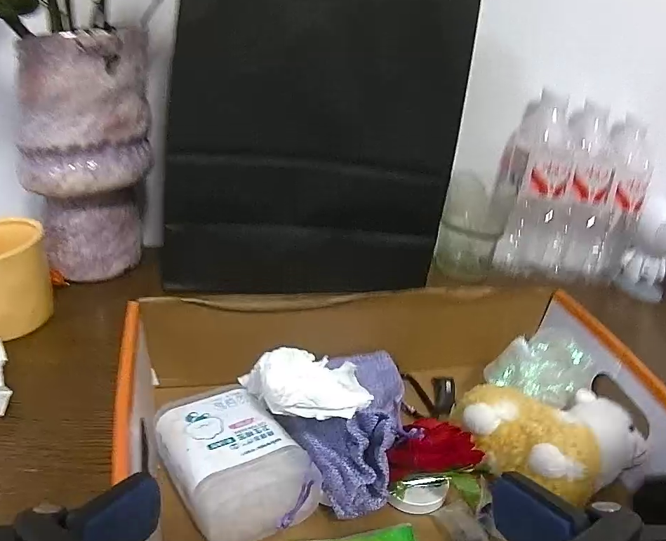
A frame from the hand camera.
Input: Depth reading at the spot at [399, 146]? [cm]
Output: 46.0
Input: What's the camera's distance to the spot at [310, 181]? [cm]
Output: 46.5
Input: Can you estimate how far the spot at [358, 22] is from the spot at [195, 311]? [cm]
Output: 27.4
Input: distance camera the spot at [97, 467]
[cm]
Output: 28.1
